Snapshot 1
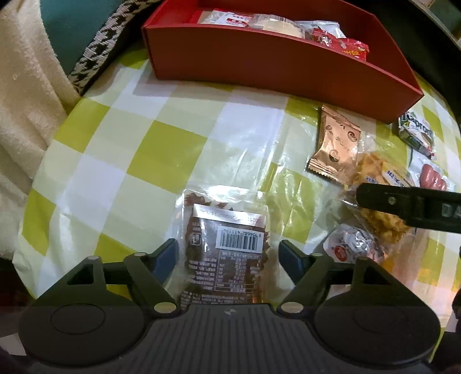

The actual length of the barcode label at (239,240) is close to 33 mm.
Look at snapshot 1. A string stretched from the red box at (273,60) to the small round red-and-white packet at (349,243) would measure 173 mm.
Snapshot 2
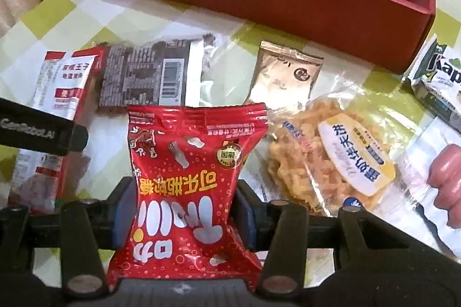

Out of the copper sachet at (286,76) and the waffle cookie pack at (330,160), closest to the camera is the waffle cookie pack.
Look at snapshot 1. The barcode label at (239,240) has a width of 15 mm.
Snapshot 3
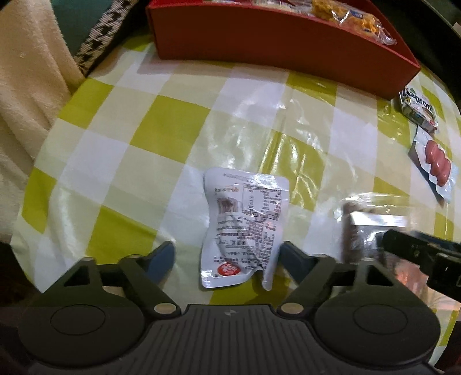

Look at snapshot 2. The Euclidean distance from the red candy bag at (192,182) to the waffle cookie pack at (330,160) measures 90 mm.
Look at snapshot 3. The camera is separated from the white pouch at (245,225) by 154 mm.
